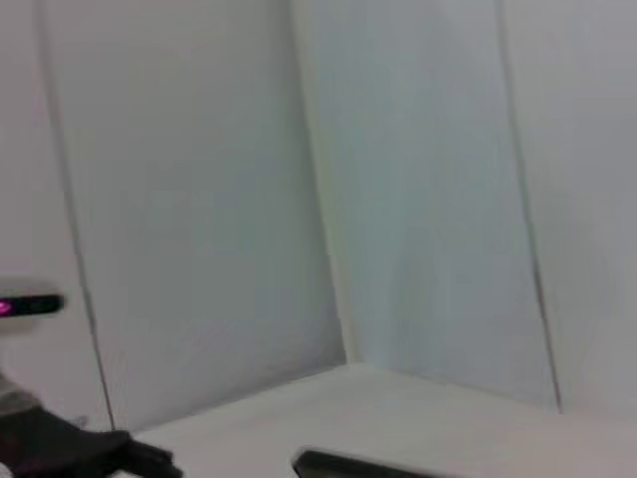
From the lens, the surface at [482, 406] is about 694mm away.
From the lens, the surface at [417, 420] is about 691mm away.
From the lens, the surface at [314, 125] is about 948mm away.
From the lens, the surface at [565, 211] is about 585mm away.
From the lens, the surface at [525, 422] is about 631mm away.
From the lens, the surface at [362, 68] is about 821mm away.
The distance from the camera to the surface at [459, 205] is 715mm.
